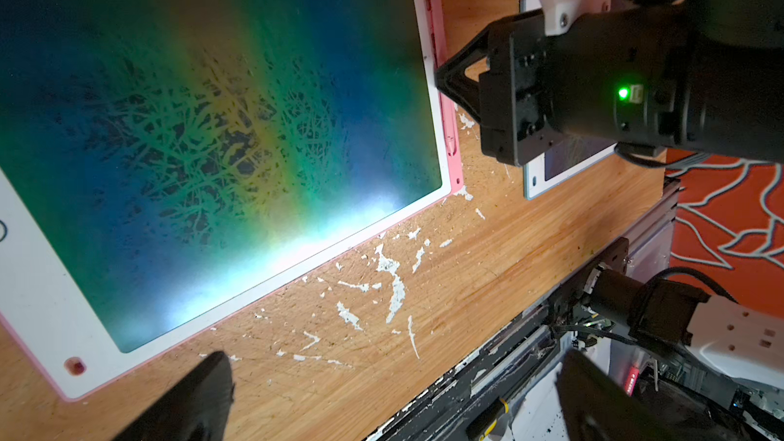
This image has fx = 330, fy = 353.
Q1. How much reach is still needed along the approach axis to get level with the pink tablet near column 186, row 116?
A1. 10.9 centimeters.

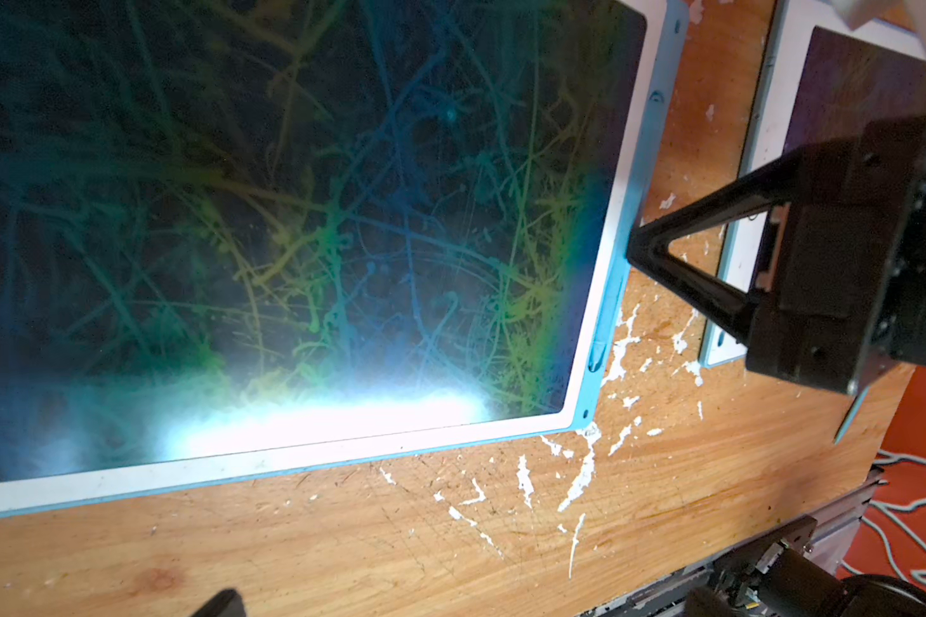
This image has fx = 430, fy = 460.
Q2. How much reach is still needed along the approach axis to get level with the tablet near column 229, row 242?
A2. 7.2 centimeters.

